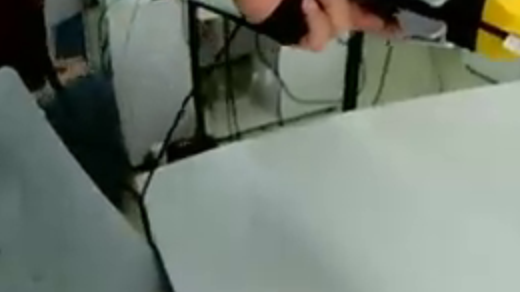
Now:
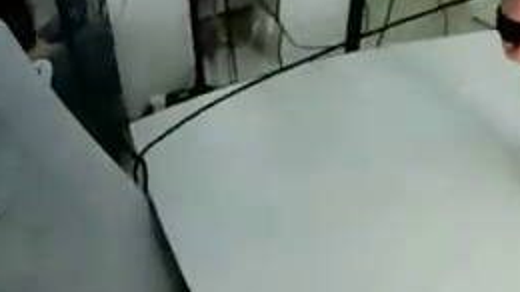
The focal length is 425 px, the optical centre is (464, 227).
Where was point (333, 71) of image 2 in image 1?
[332, 125]
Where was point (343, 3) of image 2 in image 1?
[340, 58]
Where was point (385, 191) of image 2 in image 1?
[385, 249]
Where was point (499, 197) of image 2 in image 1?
[495, 253]
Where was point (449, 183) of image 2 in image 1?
[447, 241]
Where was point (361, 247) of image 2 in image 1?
out of view
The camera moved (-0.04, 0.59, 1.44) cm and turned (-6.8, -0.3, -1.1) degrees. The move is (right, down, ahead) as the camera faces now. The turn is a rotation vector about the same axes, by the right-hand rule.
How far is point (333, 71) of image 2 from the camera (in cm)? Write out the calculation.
Same point in image 1: (332, 125)
Lens distortion: too large to triangulate
Depth ≈ 49.2 cm
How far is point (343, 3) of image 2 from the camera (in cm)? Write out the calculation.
Same point in image 1: (340, 58)
Lens distortion: too large to triangulate
Depth ≈ 181.8 cm
